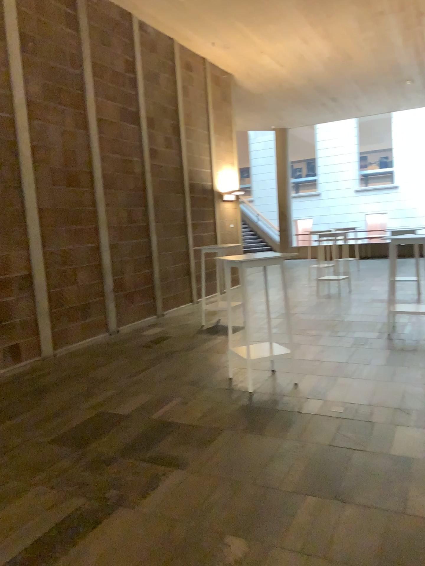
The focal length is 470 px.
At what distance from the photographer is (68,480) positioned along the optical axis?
2834 mm

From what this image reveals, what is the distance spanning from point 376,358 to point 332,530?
2.67m

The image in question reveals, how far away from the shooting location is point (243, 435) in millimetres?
3275

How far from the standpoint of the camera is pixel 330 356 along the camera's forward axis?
4789mm

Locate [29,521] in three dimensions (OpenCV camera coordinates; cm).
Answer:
(-96, 125, 244)

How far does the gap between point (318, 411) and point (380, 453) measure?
720 millimetres

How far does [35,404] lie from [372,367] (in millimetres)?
3073

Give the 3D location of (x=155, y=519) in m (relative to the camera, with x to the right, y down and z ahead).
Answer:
(-0.30, 1.22, 2.40)

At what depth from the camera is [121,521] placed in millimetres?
2406

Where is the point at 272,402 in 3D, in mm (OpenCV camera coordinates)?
(478, 984, 3820)

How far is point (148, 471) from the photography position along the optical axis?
2.88m

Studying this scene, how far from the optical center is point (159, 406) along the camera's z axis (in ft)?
12.8

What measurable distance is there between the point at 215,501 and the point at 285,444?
76 cm

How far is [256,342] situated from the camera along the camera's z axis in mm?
4621

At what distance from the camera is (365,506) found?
7.85 feet

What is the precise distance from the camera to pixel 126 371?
4895 mm
